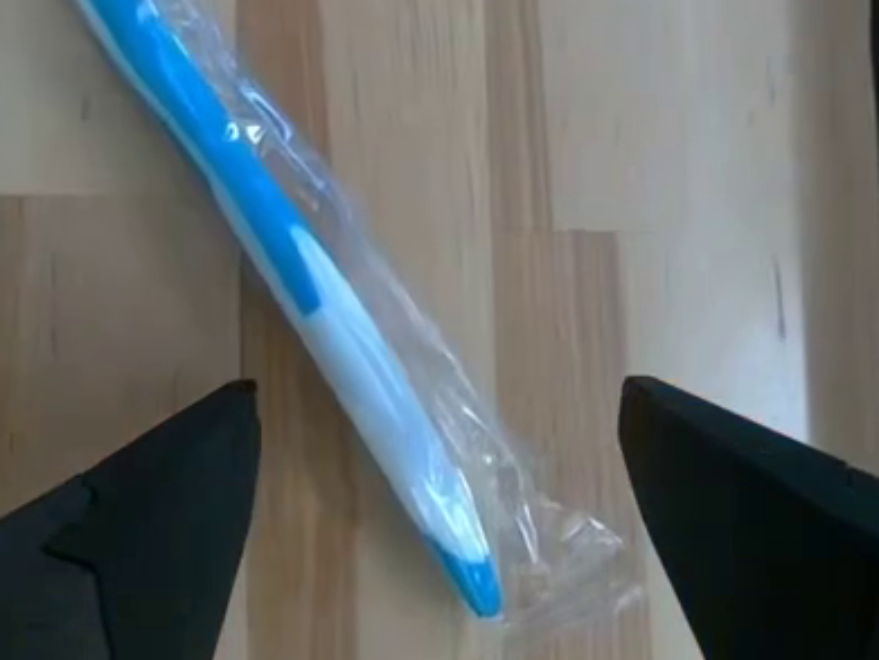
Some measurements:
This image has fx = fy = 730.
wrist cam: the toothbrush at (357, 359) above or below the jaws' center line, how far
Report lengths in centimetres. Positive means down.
-0.8

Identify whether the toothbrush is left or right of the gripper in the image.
left

